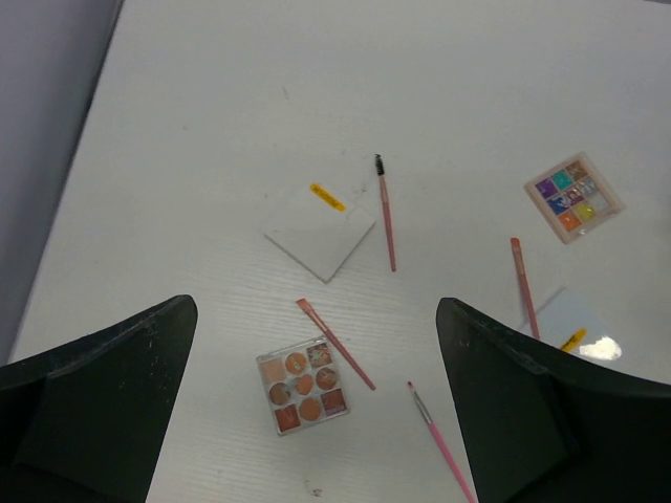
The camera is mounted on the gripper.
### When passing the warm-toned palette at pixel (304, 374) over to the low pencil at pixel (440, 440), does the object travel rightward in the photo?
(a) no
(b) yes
b

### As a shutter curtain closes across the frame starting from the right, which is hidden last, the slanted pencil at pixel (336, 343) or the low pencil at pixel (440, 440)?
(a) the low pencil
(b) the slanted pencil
b

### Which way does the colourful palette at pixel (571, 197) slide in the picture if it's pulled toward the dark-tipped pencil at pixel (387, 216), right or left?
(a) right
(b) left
b

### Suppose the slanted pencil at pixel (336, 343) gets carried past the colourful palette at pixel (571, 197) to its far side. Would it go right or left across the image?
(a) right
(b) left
a

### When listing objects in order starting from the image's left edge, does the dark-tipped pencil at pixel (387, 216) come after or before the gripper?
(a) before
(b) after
b

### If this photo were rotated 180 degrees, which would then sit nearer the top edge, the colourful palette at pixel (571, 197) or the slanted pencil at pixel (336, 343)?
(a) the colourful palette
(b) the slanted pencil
b

